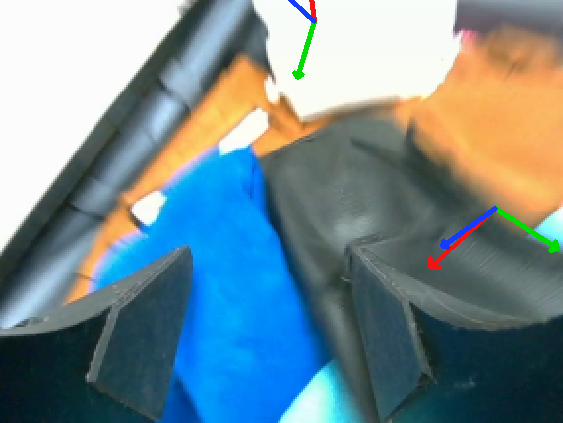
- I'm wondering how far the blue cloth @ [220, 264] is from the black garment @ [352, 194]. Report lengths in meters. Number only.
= 0.091
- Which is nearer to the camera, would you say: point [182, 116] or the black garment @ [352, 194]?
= black garment @ [352, 194]
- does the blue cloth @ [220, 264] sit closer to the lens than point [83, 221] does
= Yes.
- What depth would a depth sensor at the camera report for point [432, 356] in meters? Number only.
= 0.068
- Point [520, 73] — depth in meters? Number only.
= 0.260
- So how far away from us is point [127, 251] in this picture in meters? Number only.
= 0.186
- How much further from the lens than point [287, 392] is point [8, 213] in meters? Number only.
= 0.028
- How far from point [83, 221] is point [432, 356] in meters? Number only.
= 0.241
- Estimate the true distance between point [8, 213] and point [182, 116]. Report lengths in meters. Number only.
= 0.145
